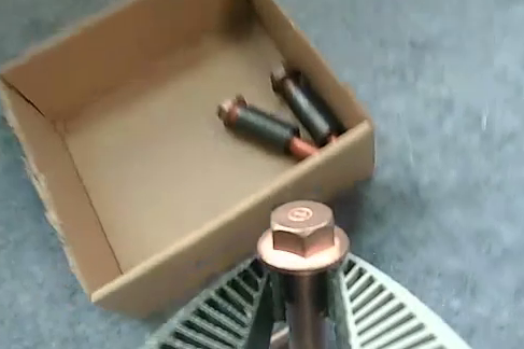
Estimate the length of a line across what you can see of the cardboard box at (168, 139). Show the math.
Actual size ≈ 15.6 cm
Edges: (47, 210), (318, 54)
Size in pixels = sqrt((318 - 47)^2 + (210 - 54)^2) = 313 px
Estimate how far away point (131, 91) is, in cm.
31.8
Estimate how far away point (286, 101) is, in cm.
29.0
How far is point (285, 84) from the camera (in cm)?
28.9
